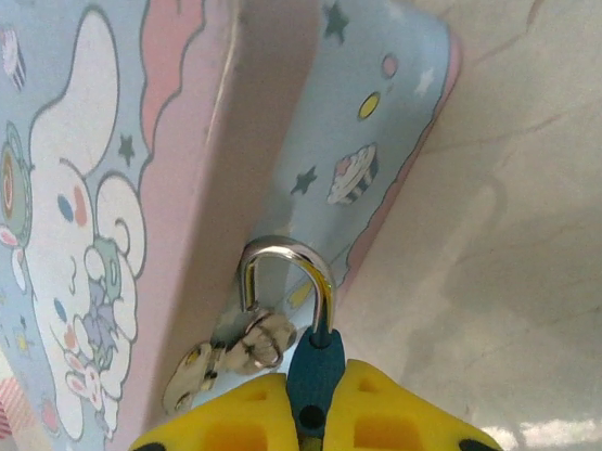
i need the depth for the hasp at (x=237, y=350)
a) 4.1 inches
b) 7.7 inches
a) 4.1 inches
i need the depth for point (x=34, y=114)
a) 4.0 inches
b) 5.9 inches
a) 4.0 inches
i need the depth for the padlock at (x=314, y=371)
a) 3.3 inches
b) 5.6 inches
a) 3.3 inches
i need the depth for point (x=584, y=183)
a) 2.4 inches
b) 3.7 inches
b) 3.7 inches
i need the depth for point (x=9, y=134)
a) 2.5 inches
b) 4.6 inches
b) 4.6 inches
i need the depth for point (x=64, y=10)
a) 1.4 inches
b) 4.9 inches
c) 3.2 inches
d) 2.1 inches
c) 3.2 inches
